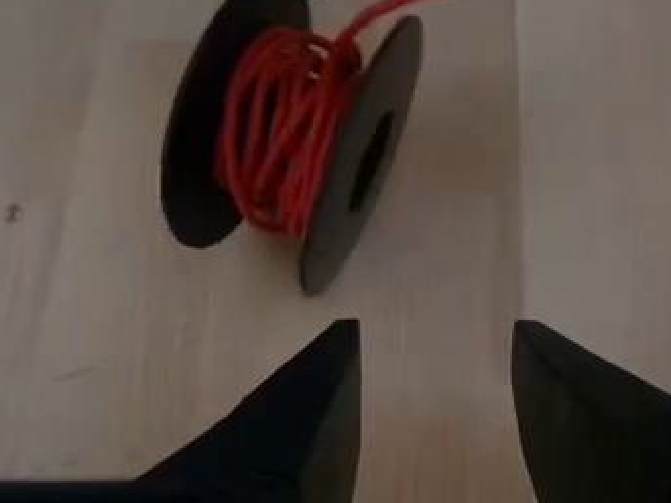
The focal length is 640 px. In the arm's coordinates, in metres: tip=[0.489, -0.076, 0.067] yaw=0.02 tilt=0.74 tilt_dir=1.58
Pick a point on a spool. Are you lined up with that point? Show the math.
Spool: at (298, 130)
Where the gripper would land if it went straight down: (419, 402)
Gap right in the image ≈ -0.027 m
Gap up in the image ≈ 0.049 m
Image right, in the arm's axes = (cos(yaw), sin(yaw)) = (cos(0.02), sin(0.02)) = (1.000, 0.020)
Image up, in the arm's axes = (-sin(yaw), cos(yaw)) = (-0.020, 1.000)
Move = gap right · image right + gap up · image up = -0.027 · (1.000, 0.020) + 0.049 · (-0.020, 1.000) = (-0.028, 0.048) m
Goal = tip + move = (0.489, -0.076) + (-0.028, 0.048) = (0.461, -0.028) m
Length of the move = √((-0.028)² + 0.048²) = 0.056 m
Lined up (within 0.02 m)? 0.056 ≥ 0.02, so no
